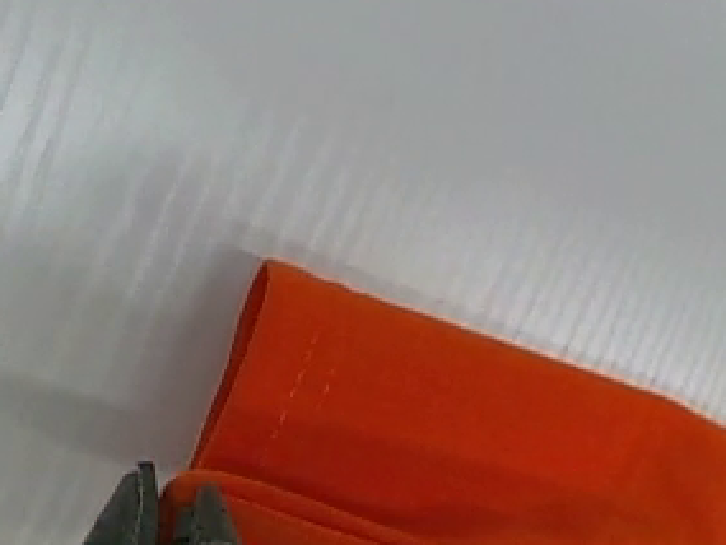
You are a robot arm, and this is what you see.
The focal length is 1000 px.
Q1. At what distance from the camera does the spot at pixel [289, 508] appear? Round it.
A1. It's about 0.18 m away.

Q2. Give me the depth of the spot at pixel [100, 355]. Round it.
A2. That's 0.19 m.

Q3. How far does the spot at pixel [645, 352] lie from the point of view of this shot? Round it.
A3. The spot at pixel [645, 352] sits about 0.22 m away.

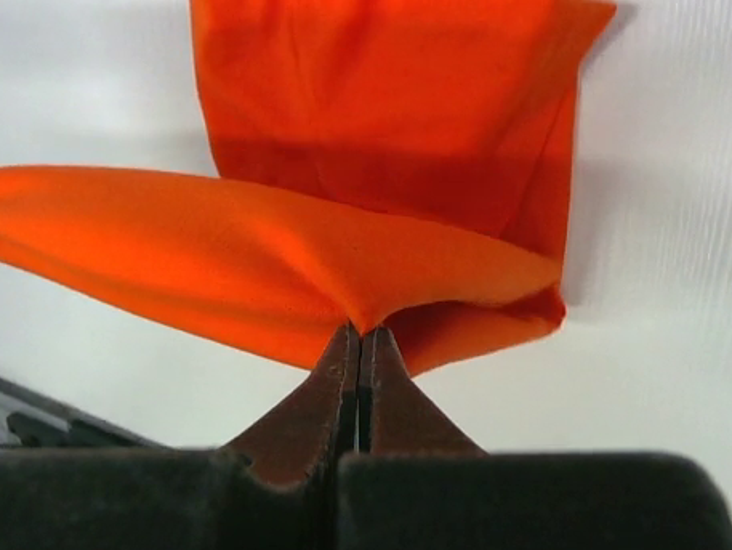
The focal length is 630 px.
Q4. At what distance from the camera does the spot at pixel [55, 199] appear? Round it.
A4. It's about 0.22 m away.

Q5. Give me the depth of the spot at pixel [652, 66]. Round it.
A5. That's 0.25 m.

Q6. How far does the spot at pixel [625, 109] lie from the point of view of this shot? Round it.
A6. The spot at pixel [625, 109] sits about 0.26 m away.

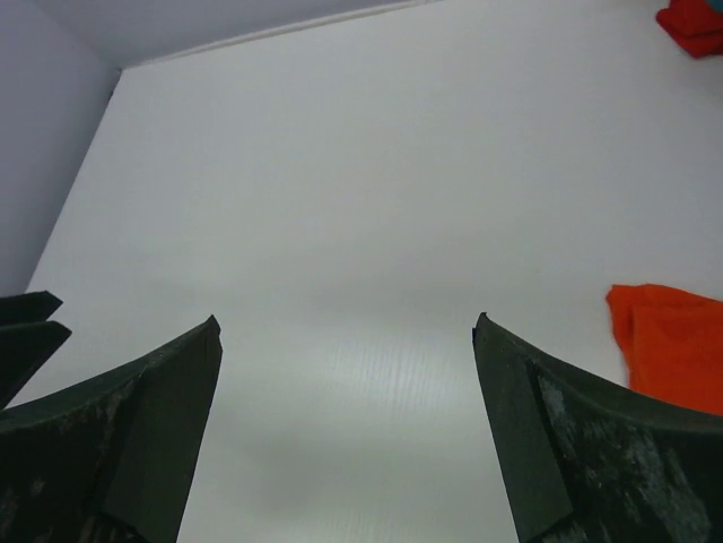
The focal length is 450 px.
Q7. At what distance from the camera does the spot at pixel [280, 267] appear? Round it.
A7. It's about 0.50 m away.

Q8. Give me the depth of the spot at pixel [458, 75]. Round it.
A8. That's 0.50 m.

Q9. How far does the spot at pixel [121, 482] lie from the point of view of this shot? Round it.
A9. The spot at pixel [121, 482] sits about 0.09 m away.

